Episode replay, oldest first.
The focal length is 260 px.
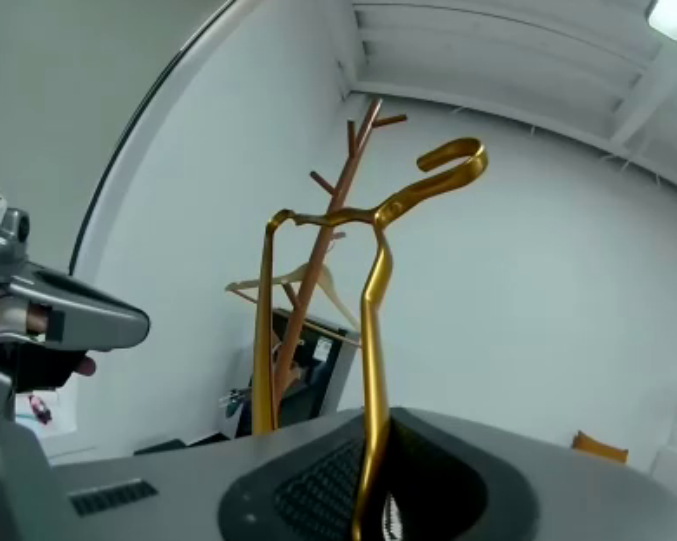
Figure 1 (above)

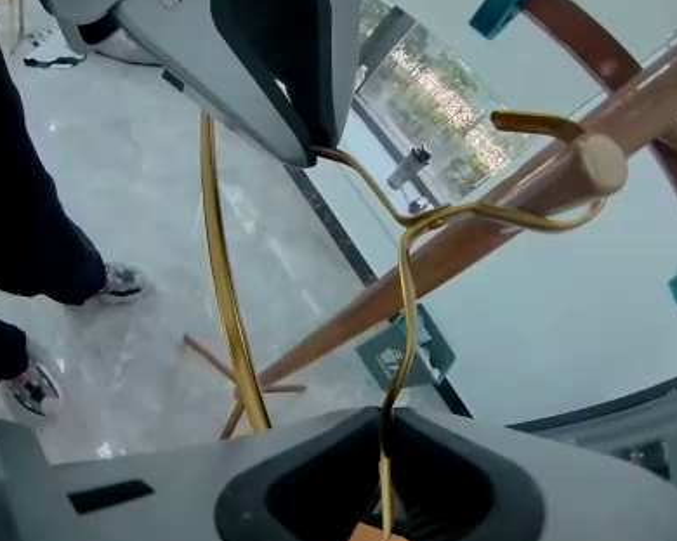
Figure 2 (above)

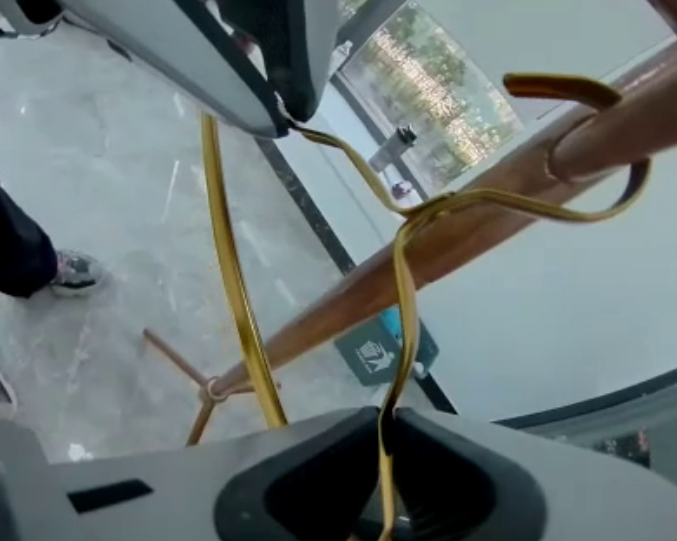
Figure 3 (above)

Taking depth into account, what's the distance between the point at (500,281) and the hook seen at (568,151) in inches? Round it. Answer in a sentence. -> Between the point at (500,281) and the hook seen at (568,151), the distance is 33 in.
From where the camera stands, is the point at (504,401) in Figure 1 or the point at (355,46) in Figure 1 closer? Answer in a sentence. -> In the comparison between the point at (504,401) in Figure 1 and the point at (355,46) in Figure 1, the closer to the camera is the point at (504,401) in Figure 1.
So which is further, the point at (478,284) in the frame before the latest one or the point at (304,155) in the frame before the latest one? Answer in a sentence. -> Seen from the camera, of the point at (478,284) in the frame before the latest one and the point at (304,155) in the frame before the latest one the further one is the point at (478,284) in the frame before the latest one.
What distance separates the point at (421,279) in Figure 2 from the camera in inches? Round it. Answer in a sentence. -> Looking through the camera, the point at (421,279) in Figure 2 is about 7 in away.
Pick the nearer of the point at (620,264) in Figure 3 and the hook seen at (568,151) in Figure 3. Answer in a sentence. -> Between the point at (620,264) in Figure 3 and the hook seen at (568,151) in Figure 3, the one closer to the camera is the hook seen at (568,151) in Figure 3.
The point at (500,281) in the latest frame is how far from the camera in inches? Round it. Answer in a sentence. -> The point at (500,281) in the latest frame lies at roughly 30 in from the camera.
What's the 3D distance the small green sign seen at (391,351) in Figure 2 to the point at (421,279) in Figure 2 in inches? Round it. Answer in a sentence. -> The vector from the small green sign seen at (391,351) in Figure 2 to the point at (421,279) in Figure 2 has a length of 30 in.
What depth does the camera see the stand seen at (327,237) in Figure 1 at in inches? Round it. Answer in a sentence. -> The stand seen at (327,237) in Figure 1 has a depth from the camera of 24 in.
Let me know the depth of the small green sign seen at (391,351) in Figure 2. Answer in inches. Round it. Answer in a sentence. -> Seen from the camera, the small green sign seen at (391,351) in Figure 2 lies at a depth of 35 in.
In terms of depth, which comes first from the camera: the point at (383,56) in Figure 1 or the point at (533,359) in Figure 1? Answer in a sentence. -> Depth-wise, of the point at (383,56) in Figure 1 and the point at (533,359) in Figure 1, the nearer is the point at (533,359) in Figure 1.
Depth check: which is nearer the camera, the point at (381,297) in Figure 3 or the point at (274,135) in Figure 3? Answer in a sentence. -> Out of the point at (381,297) in Figure 3 and the point at (274,135) in Figure 3, closest to the camera is the point at (274,135) in Figure 3.
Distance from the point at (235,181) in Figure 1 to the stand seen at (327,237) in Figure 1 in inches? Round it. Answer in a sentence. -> Between the stand seen at (327,237) in Figure 1 and the point at (235,181) in Figure 1, the distance is 34 in.
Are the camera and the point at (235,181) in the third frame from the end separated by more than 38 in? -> yes
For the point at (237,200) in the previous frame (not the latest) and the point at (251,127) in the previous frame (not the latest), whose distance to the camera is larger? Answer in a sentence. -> Looking at the point at (237,200) in the previous frame (not the latest) and the point at (251,127) in the previous frame (not the latest), the one further back is the point at (237,200) in the previous frame (not the latest).
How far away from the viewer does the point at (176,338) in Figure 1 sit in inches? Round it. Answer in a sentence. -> The camera sees the point at (176,338) in Figure 1 at a depth of 45 in.
